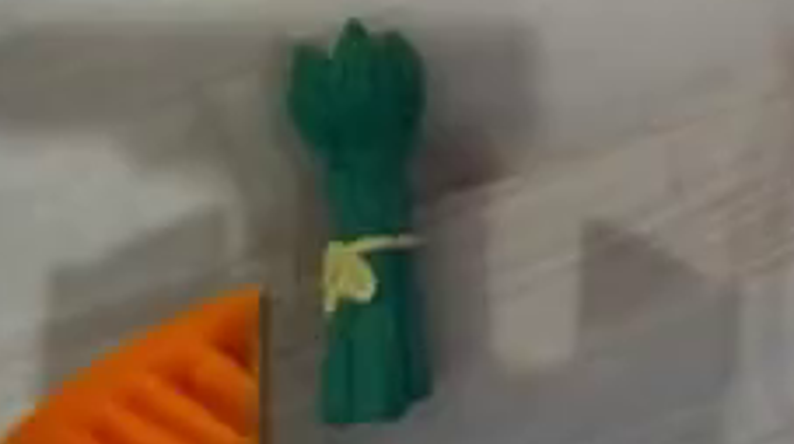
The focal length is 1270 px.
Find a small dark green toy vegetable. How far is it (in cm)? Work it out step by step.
Location: (355, 85)
Edge pixels: (355, 22), (360, 421)
Size in pixels = √((360 - 355)² + (421 - 22)²) = 399 px
Physical size ≈ 10.2 cm
Depth = focal length · physical size / size in pixels = 1270 · 10.2 / 399 = 32.5 cm
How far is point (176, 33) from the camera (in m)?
0.345
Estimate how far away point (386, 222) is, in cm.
32.2
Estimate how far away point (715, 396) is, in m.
0.351
